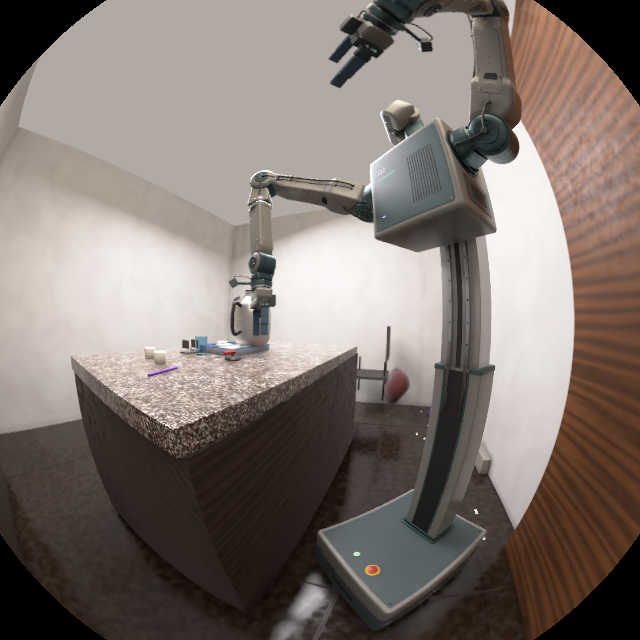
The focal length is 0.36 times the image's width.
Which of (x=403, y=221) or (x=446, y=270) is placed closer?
(x=403, y=221)

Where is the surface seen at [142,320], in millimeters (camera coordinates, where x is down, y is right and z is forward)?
(6, -2058, 2143)

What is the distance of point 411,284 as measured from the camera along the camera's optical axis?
9.030 ft

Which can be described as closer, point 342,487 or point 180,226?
point 342,487

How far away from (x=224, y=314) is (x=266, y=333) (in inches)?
129.52

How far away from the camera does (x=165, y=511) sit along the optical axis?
35.1 centimetres

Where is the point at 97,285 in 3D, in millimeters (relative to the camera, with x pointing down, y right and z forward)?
(-349, -2249, 1558)

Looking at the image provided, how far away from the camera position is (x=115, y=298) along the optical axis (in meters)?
1.784

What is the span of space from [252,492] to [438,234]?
0.822 metres

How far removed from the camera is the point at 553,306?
2.212 ft

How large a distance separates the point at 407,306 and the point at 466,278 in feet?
7.669

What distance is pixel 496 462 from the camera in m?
1.002

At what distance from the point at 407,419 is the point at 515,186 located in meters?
2.348

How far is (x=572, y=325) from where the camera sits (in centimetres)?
53.2

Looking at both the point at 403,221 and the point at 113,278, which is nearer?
the point at 403,221

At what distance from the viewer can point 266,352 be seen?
1.332 meters

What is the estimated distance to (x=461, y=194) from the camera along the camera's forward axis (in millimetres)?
350

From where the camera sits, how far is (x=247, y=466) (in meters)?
0.464

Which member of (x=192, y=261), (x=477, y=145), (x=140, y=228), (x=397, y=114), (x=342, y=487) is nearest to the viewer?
(x=477, y=145)

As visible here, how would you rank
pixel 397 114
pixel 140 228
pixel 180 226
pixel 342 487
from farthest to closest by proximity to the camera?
1. pixel 180 226
2. pixel 140 228
3. pixel 342 487
4. pixel 397 114

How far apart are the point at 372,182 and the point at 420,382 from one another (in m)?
2.634

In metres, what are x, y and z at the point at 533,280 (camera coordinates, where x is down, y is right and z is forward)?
(-0.209, 1.129, 0.846)

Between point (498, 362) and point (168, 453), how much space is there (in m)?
1.832
